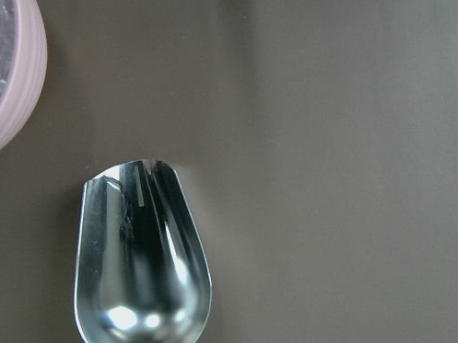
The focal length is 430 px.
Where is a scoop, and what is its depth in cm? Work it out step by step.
Pixel: (142, 291)
Opposite edges: (76, 268), (207, 268)
Size in pixels = 207 − 76 = 131 px
Real size ≈ 9.4 cm
Depth = focal length × real size / size in pixels = 430 × 9.4 / 131 = 30.9 cm
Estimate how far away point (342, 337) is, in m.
0.336
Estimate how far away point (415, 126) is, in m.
0.336
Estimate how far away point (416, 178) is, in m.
0.336
